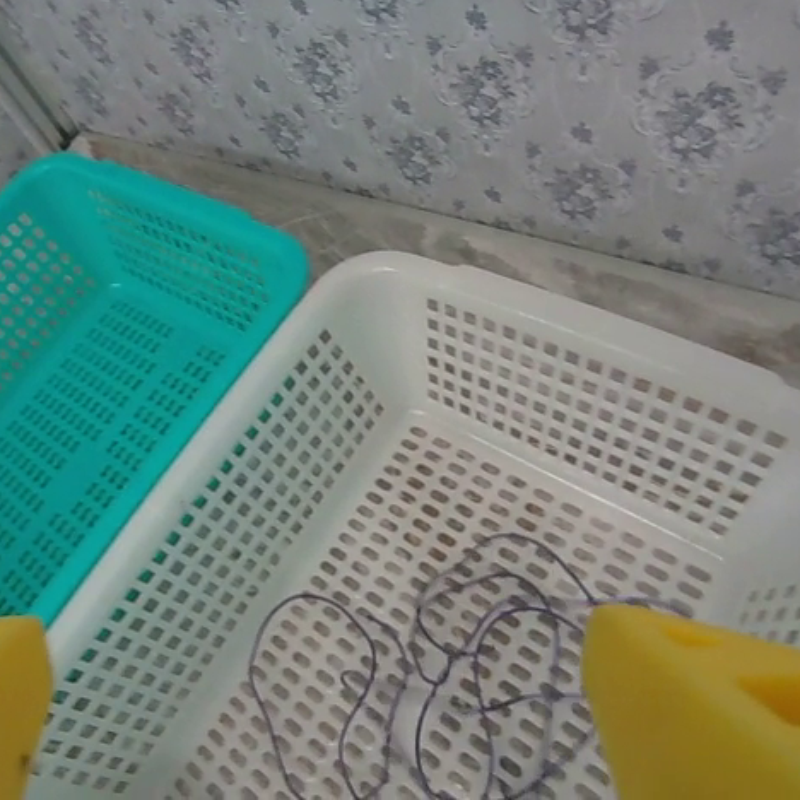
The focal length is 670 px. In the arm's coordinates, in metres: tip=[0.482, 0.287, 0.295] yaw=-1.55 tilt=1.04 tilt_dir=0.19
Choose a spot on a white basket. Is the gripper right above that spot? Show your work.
White basket: pixel (433, 405)
Going straight down, the gripper lands at: (474, 763)
Error right in the image ≈ 0.004 m
Error up in the image ≈ 0.181 m
Image right, in the arm's axes = (cos(yaw), sin(yaw)) = (cos(-1.55), sin(-1.55)) = (0.021, -1.000)
Image up, in the arm's axes = (-sin(yaw), cos(yaw)) = (1.000, 0.021)
Move = error right × image right + error up × image up = 0.004 × (0.021, -1.000) + 0.181 × (1.000, 0.021) = (0.181, 0.000) m
Goal = tip + move = (0.482, 0.287) + (0.181, 0.000) = (0.663, 0.287) m
Distance to move = √(0.181² + 0.000²) = 0.181 m
Lined up (within 0.02 m)? 0.181 ≥ 0.02, so no
